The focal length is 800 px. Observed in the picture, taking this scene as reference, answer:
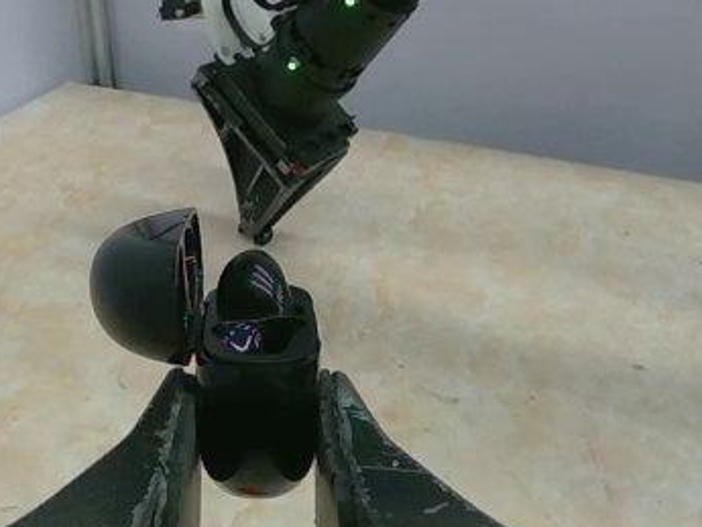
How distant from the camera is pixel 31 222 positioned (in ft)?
1.98

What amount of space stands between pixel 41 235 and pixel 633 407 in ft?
1.40

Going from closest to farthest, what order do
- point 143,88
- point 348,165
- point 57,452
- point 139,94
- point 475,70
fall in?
1. point 57,452
2. point 348,165
3. point 475,70
4. point 139,94
5. point 143,88

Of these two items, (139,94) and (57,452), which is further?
(139,94)

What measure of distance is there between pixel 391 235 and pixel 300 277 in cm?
9.3

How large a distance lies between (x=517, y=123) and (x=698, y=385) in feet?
1.24

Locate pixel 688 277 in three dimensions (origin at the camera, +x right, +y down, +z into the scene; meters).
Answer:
(0.233, 0.011, 0.582)

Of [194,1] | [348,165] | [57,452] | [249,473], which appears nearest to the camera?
[249,473]

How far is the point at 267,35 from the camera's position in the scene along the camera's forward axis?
21.43 inches

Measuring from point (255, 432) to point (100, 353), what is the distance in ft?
1.24

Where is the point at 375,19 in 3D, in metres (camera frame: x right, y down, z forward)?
(0.013, -0.137, 0.454)

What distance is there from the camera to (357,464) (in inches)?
3.88

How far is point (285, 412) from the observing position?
0.399ft

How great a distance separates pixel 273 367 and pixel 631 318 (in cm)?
45.9

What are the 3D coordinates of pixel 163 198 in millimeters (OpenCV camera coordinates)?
(-155, -54, 647)

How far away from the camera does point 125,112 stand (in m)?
0.80

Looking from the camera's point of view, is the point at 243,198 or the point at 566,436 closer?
the point at 566,436

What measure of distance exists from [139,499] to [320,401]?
45mm

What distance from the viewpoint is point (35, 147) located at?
72.2cm

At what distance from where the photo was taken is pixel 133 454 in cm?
9.8

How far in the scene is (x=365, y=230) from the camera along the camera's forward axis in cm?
61.5

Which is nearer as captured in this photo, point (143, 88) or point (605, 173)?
point (605, 173)

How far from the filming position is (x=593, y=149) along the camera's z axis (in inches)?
30.84
